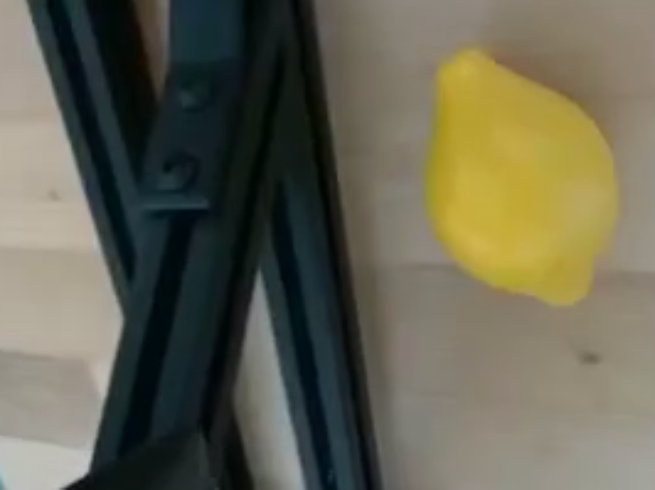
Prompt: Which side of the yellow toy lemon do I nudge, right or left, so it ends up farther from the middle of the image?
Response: left

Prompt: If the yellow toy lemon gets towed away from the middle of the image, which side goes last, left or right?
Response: left

